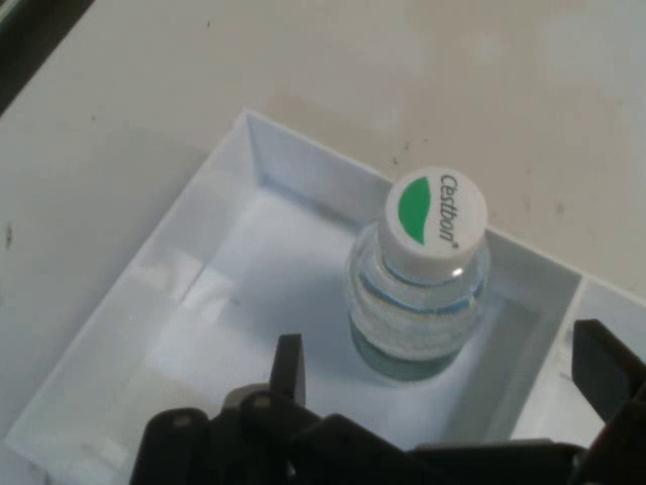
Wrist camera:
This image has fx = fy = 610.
Depth check: is the point at (45,75) in front of the point at (425,277) from the camera's point of view? Return a boolean.
Answer: False
Compare the point at (188,161) with the point at (338,383): which one is closer to the camera?
Answer: point at (338,383)
Work out how far the point at (75,174) is from the camera's viewpoint. (Unit: cm) Roughly is fine. Leave out the unit.
Answer: 41
